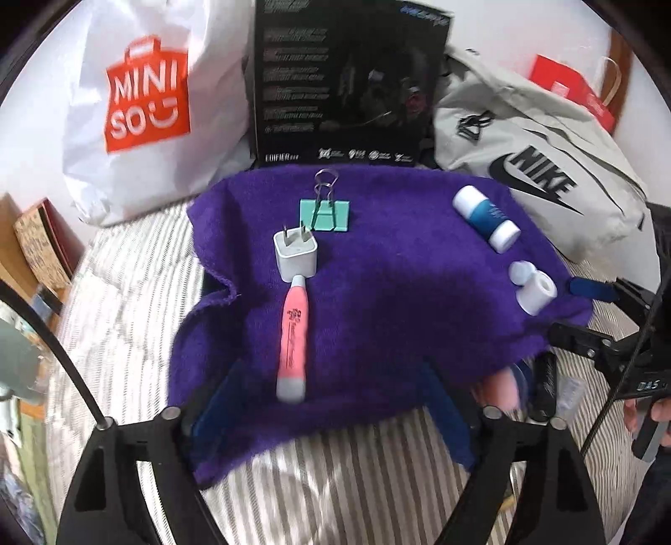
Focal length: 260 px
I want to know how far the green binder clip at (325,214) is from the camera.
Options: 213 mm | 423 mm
213 mm

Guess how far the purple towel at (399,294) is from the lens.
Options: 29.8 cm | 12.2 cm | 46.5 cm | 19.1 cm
19.1 cm

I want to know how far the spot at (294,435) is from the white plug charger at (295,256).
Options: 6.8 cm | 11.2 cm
11.2 cm

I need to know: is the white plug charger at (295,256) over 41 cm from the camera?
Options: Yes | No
No

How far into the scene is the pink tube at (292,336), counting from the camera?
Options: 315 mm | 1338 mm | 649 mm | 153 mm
153 mm

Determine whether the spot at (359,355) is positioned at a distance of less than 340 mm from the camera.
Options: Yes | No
Yes

